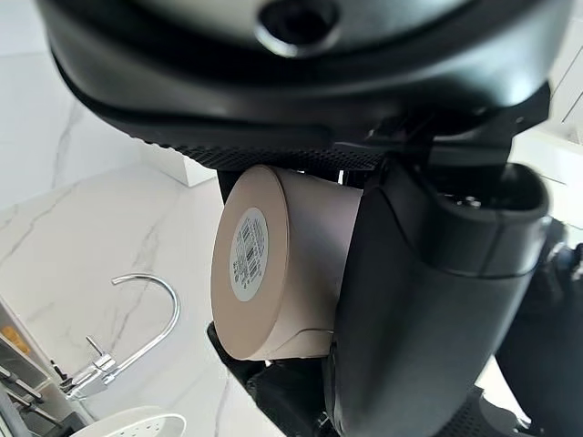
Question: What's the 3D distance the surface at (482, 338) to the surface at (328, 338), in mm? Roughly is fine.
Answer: 42mm

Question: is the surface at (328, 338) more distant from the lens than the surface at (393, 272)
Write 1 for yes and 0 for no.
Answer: 1

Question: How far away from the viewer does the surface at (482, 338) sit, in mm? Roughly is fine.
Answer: 62mm

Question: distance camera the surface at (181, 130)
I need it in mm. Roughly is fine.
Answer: 61mm

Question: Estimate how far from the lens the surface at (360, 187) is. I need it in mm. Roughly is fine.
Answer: 118mm

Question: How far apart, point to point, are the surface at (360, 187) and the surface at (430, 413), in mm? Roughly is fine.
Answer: 82mm

